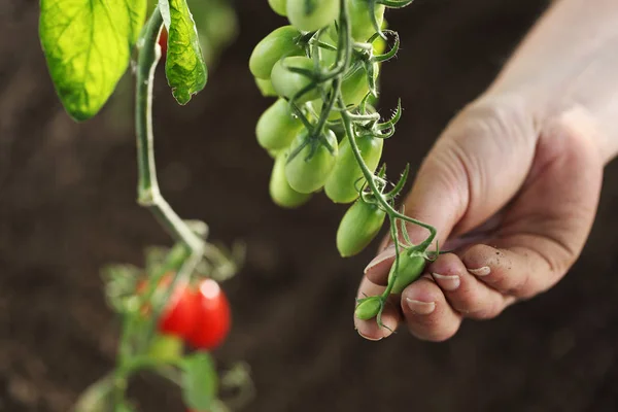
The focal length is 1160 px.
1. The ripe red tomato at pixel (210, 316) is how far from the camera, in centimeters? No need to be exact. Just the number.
75
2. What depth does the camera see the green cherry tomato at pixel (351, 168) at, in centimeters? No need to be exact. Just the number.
43
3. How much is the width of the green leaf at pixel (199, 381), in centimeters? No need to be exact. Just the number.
2
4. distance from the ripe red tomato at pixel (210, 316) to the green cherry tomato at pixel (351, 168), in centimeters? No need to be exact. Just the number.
34
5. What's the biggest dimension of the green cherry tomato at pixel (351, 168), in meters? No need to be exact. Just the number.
0.03
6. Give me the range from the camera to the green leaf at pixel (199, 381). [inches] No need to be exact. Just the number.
26
